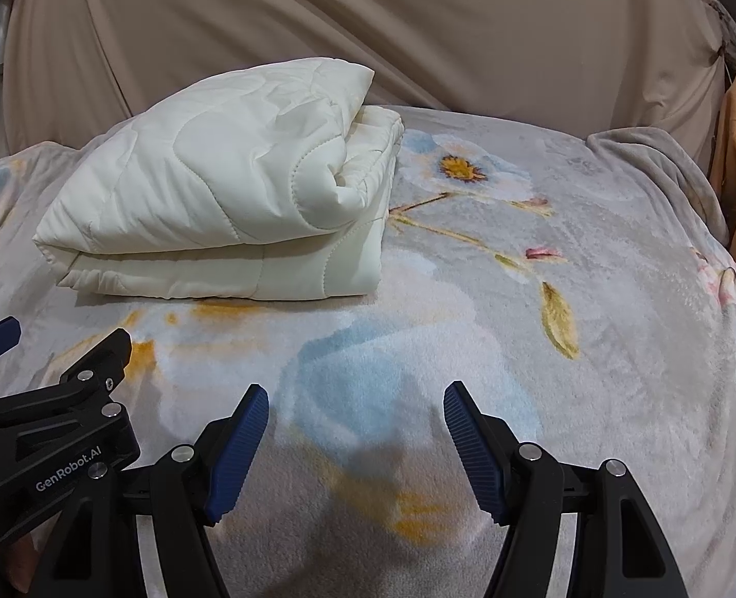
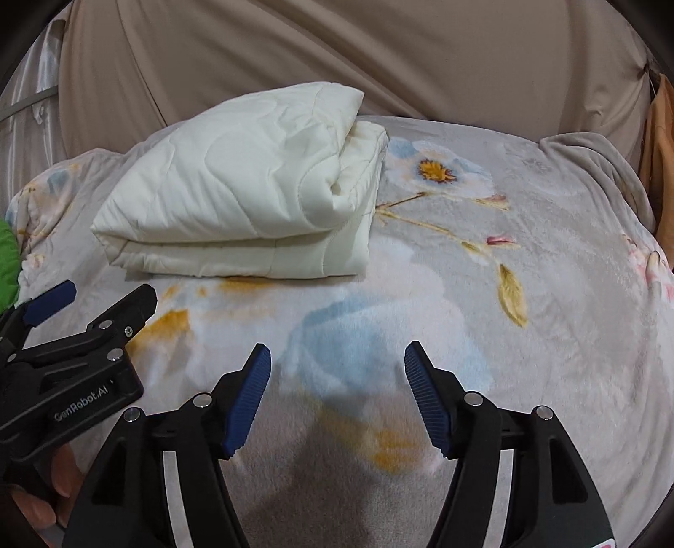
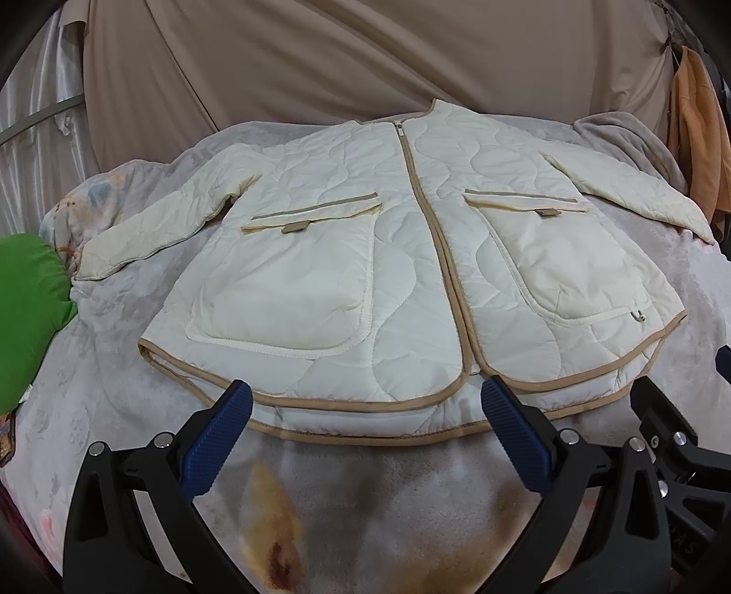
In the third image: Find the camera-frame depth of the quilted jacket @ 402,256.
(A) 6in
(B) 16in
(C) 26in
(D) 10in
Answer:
D
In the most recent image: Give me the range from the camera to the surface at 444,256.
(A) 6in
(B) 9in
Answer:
B
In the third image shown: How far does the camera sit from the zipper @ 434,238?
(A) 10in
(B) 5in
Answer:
A
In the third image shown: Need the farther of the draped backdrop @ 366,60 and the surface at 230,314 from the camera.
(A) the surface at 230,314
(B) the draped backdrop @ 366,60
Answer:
B
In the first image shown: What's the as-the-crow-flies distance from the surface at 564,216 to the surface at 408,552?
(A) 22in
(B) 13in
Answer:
B
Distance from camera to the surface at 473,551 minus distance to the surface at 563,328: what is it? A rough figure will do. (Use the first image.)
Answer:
-4in
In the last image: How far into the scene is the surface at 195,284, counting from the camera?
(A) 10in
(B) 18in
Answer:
A
